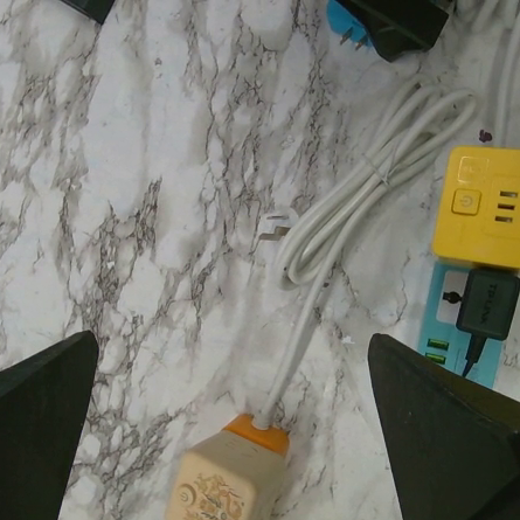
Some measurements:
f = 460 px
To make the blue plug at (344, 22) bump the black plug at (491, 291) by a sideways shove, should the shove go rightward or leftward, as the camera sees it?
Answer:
rightward
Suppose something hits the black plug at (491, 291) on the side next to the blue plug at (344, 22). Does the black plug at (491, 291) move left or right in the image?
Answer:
right
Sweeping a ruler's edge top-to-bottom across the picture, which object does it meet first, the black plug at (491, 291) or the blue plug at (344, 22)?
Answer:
the blue plug
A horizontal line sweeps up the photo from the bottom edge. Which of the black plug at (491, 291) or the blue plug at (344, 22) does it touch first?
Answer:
the black plug
